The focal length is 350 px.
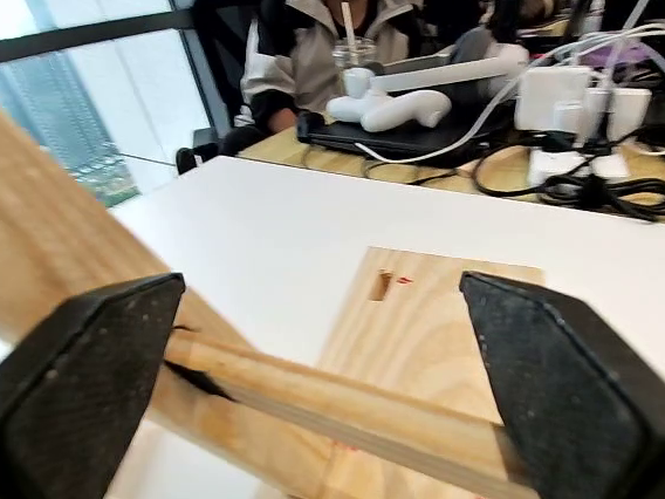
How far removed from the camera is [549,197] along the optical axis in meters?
0.403

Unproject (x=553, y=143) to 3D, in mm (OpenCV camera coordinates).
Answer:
(277, -133, 462)

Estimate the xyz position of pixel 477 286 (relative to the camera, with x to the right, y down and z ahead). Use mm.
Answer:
(37, 9, 92)

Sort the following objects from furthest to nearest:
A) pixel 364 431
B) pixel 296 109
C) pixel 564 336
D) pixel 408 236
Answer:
pixel 296 109, pixel 408 236, pixel 364 431, pixel 564 336

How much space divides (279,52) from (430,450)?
1.092m

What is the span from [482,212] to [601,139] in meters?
0.191

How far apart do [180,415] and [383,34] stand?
110.5cm

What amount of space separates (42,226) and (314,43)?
103.0 centimetres

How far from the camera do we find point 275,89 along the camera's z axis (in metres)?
0.983

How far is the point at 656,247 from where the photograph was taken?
0.314m

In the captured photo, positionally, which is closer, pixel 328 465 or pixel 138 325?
pixel 138 325

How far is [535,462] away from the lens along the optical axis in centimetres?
6.6

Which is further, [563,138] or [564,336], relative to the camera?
[563,138]

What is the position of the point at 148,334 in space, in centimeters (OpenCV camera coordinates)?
(-4.2, 1.9, 7.9)

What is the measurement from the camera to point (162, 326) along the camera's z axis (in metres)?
0.085

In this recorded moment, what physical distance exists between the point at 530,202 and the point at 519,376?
1.259 ft

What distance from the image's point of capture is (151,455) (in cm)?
21.4

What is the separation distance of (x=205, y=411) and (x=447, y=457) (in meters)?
0.080

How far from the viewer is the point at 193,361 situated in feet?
0.340

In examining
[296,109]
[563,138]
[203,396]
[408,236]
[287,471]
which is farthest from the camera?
[296,109]

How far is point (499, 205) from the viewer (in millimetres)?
398

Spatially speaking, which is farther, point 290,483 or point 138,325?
point 290,483

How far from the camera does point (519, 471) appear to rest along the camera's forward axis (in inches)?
2.93
